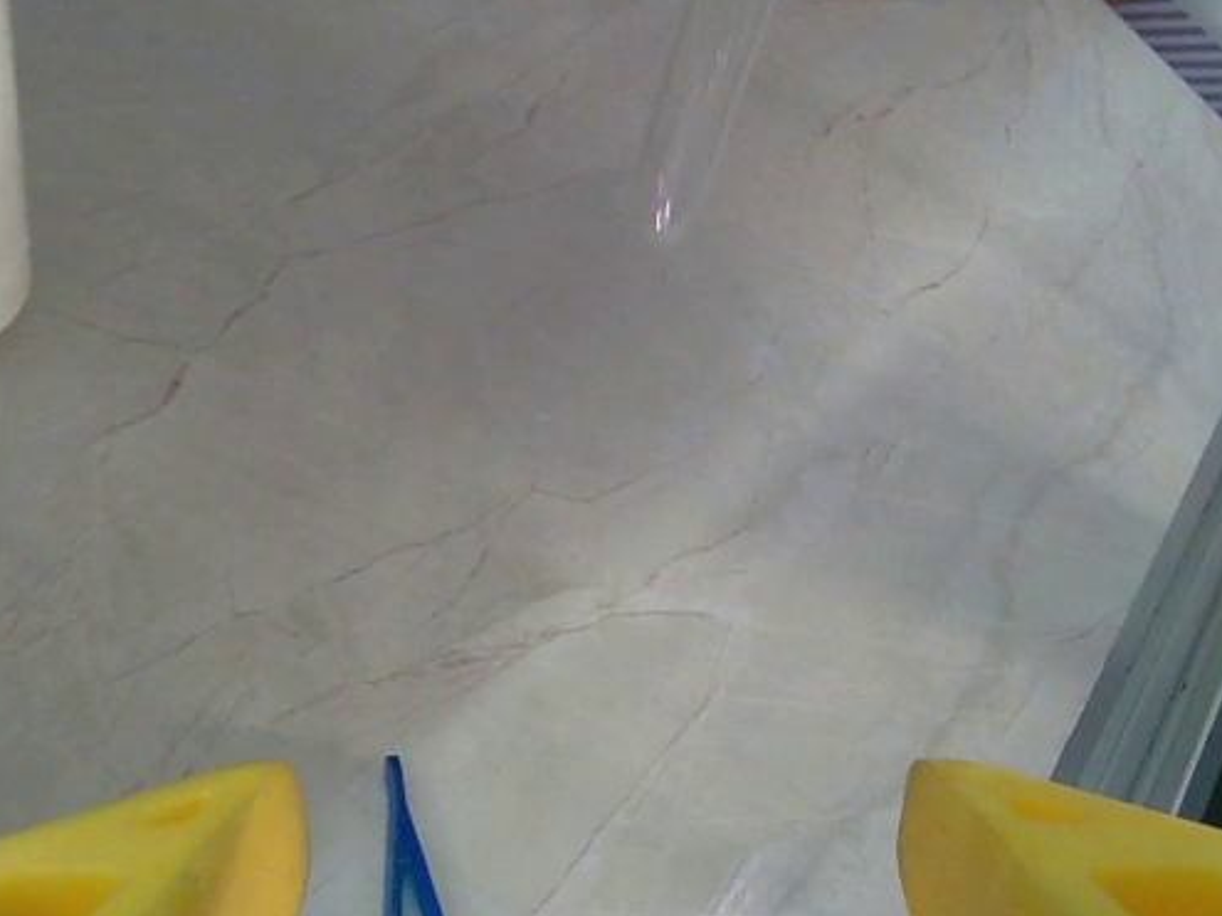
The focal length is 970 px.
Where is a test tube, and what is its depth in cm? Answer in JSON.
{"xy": [714, 50], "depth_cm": 34.0}
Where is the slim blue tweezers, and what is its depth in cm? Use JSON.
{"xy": [401, 853], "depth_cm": 20.2}
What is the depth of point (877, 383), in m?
0.306
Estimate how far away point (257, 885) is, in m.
0.081
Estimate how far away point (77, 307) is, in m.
0.223
